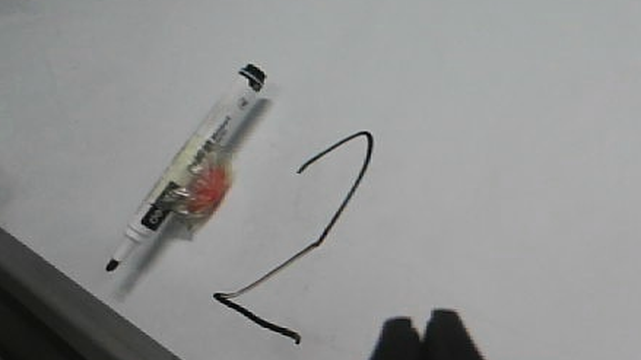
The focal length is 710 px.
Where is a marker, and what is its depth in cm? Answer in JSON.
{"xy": [229, 114], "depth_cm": 40.3}
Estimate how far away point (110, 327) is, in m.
0.39
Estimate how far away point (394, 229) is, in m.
0.34
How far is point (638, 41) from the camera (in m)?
0.32
